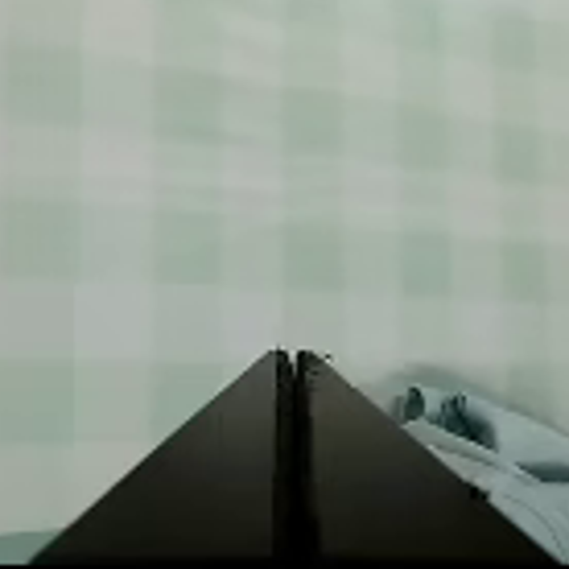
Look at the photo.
(1) Can you measure the spot at pixel <26, 117> to the spot at pixel <245, 96> (cm)? Answer in a sentence.
Solution: They're about 12.0 cm apart.
(2) Which is farther from the spot the photo was taken from, the spot at pixel <385, 183> or the spot at pixel <26, 117>? Answer in a sentence.
Solution: The spot at pixel <385, 183> is further.
(3) Not the pixel distance, the real one: how far is the spot at pixel <162, 154> from the spot at pixel <187, 311> (cm)? Tell me briefly.
Solution: Roughly 8.1 cm in a straight line.
(4) Where along the depth axis is the spot at pixel <162, 154>, counting from the camera (cm)? Answer in a sentence.
Solution: Its depth is about 50.7 cm.
(5) From where this photo was taken, how far away is the spot at pixel <245, 96> (cm)? Tell me briefly.
Solution: About 53.4 cm from the camera.
(6) Which is nearer to us in this shot, the spot at pixel <550, 439> or the spot at pixel <187, 311>? Tell me briefly.
Solution: The spot at pixel <187, 311>, I think.
